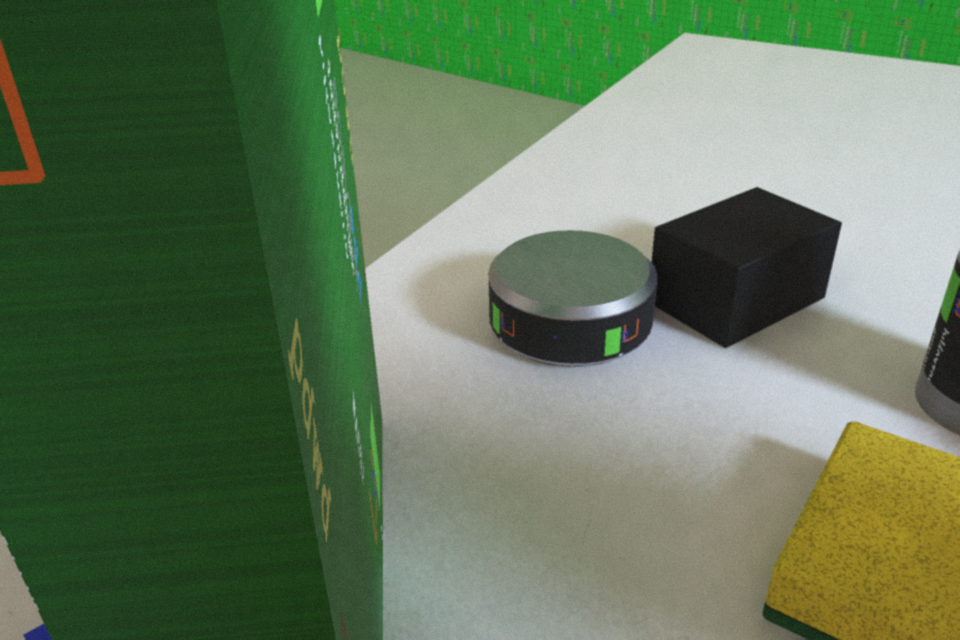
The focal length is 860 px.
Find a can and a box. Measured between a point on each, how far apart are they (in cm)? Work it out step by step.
Can: at (571, 297), depth ≈ 40.8 cm
Box: at (743, 264), depth ≈ 40.6 cm
Offset in the image plane ≈ 8.3 cm
Depth offset = 40.8 - 40.6 = 0.2 cm
Total distance = √(offset in the image plane² + depth offset²) = √(8.3² + 0.2²) = 8.3 cm
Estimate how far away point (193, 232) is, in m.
0.12
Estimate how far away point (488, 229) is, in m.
0.54
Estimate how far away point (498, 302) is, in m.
0.42
